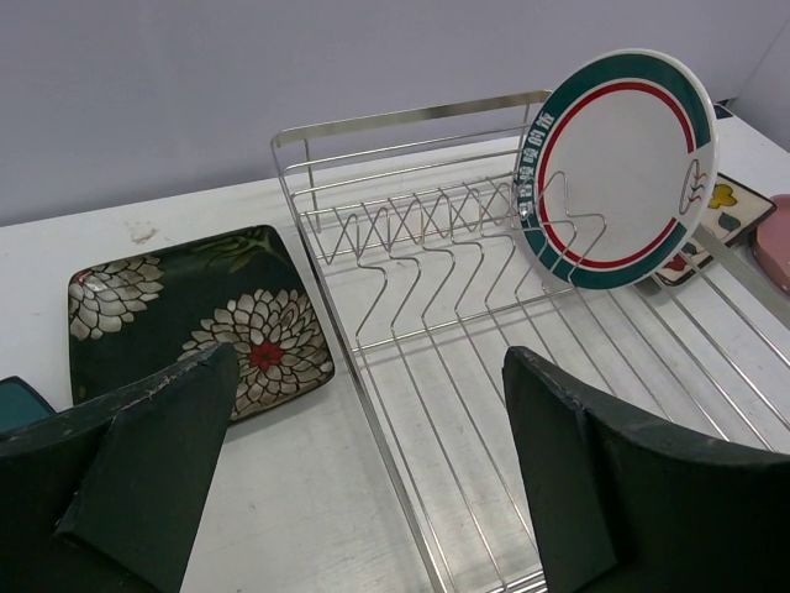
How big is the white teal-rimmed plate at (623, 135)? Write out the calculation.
Physical span ≈ 19.8 cm
Opposite edges: (554, 274), (680, 64)
Span in the image = √((680 − 554)² + (274 − 64)²) = 245 px
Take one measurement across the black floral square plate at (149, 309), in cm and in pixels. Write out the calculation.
Physical span ≈ 19.7 cm
Opposite edges: (71, 366), (312, 307)
Span in the image = √((312 − 71)² + (366 − 307)²) = 248 px
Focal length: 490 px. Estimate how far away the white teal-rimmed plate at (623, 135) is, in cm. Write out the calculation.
Depth = focal length × physical span ÷ span in the image = 490 × 19.8 ÷ 245 = 39.6 cm
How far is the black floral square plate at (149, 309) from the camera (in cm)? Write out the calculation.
Depth = focal length × physical span ÷ span in the image = 490 × 19.7 ÷ 248 = 38.9 cm
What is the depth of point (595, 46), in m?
0.59
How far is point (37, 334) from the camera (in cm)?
42.2
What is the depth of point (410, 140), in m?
0.61
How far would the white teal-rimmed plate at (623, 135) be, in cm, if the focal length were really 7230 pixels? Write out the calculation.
Depth = focal length × physical span ÷ span in the image = 7230 × 19.8 ÷ 245 = 584.3 cm
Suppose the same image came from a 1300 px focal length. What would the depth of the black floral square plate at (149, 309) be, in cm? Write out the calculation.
Depth = focal length × physical span ÷ span in the image = 1300 × 19.7 ÷ 248 = 103.3 cm
